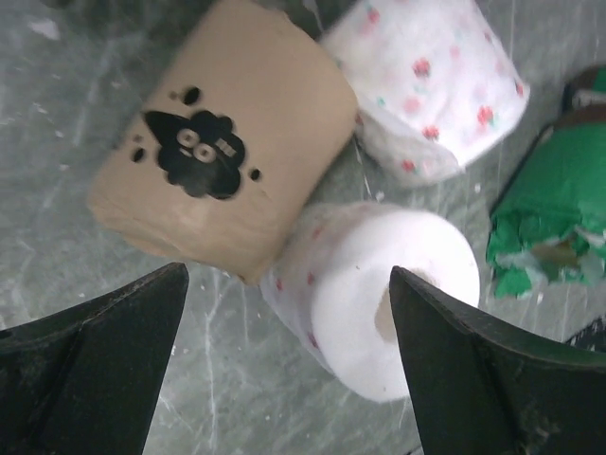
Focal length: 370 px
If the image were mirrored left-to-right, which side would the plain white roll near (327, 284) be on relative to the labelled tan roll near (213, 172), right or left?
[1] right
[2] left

2

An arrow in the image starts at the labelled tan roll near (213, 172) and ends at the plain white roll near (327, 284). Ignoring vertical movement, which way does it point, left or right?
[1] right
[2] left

1

